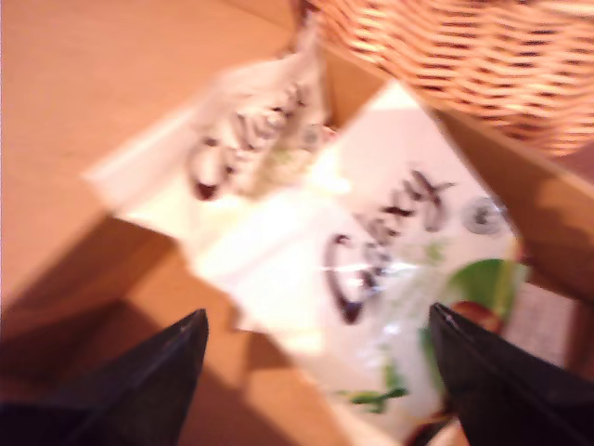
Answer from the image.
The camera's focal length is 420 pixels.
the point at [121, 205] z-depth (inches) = 5.4
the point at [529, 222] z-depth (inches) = 7.0
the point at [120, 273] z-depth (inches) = 6.9
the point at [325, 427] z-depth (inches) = 6.4
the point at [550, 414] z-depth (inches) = 3.0
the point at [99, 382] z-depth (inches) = 3.5
